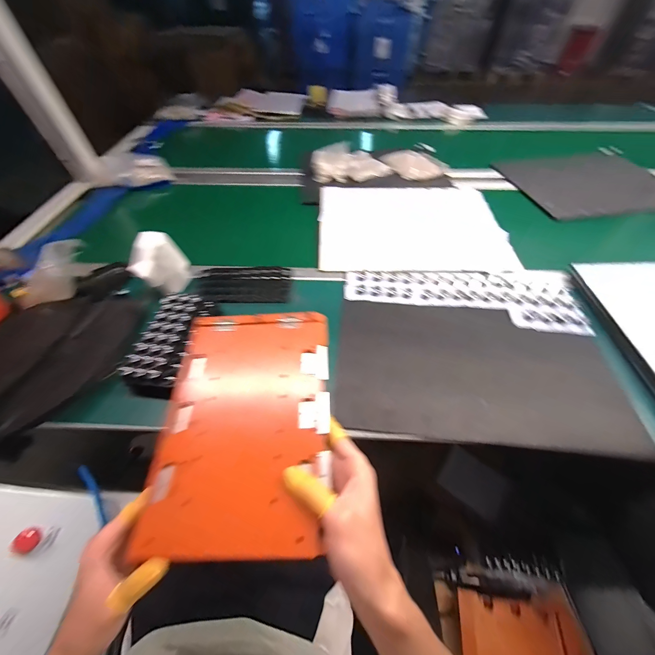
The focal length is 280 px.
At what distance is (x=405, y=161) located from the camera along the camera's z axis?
3.067 ft

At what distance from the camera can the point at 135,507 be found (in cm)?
26.2

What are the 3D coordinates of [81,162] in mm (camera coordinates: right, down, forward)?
(-784, -525, 883)

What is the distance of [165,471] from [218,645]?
12.48 inches

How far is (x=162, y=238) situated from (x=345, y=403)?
0.48 m

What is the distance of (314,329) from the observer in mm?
349

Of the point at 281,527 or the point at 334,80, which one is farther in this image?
the point at 334,80

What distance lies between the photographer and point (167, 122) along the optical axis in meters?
1.15

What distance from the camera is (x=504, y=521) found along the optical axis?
791 millimetres

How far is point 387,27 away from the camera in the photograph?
186.6cm

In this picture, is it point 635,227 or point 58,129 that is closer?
point 58,129

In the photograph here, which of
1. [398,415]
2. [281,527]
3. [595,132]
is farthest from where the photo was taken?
[595,132]

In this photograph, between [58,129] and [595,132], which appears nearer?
[58,129]

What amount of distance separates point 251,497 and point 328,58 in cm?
274.2

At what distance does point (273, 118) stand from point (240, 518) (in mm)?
1583

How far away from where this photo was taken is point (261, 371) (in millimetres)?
318

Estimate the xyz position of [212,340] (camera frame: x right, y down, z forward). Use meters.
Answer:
(-0.145, 0.017, 0.348)

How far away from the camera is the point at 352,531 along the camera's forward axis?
0.22 meters

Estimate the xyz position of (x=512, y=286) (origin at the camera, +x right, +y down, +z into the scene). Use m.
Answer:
(0.407, -0.089, 0.611)

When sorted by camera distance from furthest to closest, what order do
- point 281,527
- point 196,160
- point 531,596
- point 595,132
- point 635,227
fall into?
1. point 196,160
2. point 595,132
3. point 635,227
4. point 531,596
5. point 281,527

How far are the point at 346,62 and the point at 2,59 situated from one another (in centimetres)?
203.4

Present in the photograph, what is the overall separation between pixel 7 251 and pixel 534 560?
1527 millimetres

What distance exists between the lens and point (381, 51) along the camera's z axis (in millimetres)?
1914
